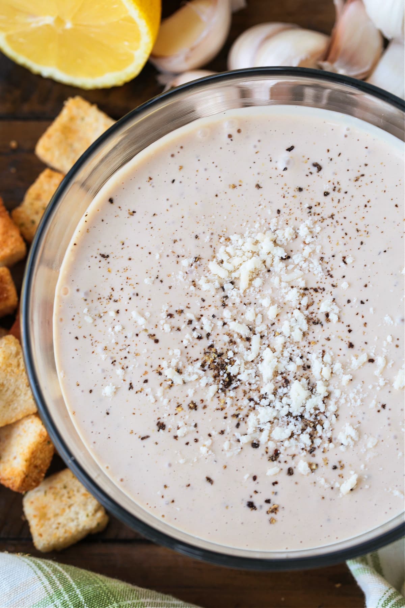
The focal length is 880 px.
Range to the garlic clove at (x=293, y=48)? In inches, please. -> About 9.5 inches
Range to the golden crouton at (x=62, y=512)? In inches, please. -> About 9.6 inches
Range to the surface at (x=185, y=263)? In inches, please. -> About 8.4 inches
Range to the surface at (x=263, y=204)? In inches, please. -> About 8.4 inches
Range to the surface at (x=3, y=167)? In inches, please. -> About 10.1 inches
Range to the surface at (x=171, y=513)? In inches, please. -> About 8.5 inches
